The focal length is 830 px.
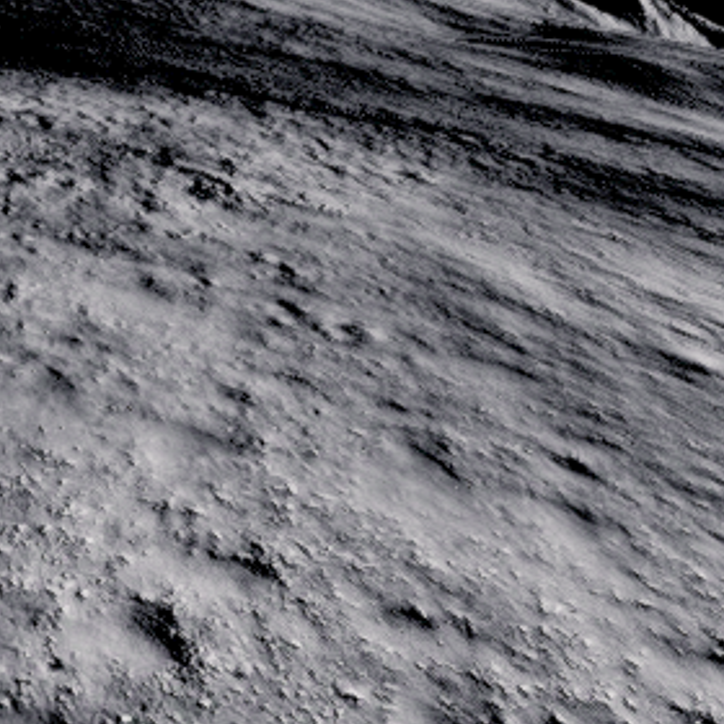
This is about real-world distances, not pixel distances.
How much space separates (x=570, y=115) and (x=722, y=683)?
5166cm

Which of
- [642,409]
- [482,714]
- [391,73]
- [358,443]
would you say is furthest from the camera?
[391,73]

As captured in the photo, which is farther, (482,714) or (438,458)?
(438,458)

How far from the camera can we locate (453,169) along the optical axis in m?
32.4

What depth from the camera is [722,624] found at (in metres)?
7.60

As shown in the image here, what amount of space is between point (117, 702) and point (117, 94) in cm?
3689

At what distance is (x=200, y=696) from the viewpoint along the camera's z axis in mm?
5377

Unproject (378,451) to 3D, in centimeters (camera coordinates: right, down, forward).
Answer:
(18, 99, 923)

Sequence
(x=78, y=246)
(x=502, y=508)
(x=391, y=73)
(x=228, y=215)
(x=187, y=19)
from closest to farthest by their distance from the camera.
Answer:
(x=502, y=508)
(x=78, y=246)
(x=228, y=215)
(x=391, y=73)
(x=187, y=19)

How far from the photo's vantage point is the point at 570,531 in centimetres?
854

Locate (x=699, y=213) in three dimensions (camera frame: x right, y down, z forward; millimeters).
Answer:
(12895, -5722, 31898)

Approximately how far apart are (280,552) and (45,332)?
4.99 m

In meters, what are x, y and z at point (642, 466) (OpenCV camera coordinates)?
(3.51, 1.30, 10.49)

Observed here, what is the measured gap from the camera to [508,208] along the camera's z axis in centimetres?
2725

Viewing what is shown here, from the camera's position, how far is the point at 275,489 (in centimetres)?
798

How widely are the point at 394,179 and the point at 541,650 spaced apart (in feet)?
75.8

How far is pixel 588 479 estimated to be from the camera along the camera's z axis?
9.79 meters

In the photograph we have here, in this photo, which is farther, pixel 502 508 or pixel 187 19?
pixel 187 19

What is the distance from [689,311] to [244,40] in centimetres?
5069

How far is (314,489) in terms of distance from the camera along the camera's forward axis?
8.15m

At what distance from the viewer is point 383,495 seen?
8350 millimetres

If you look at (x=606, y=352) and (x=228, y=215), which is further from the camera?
(x=228, y=215)

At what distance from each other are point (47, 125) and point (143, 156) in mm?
4826
